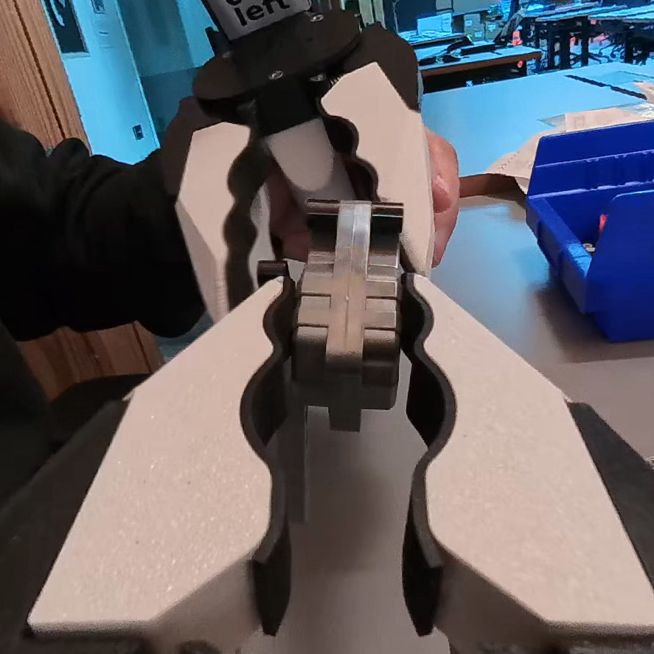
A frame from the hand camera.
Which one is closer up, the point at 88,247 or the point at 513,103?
point at 88,247
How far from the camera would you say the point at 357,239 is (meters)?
0.140
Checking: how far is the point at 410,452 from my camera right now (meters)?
0.325
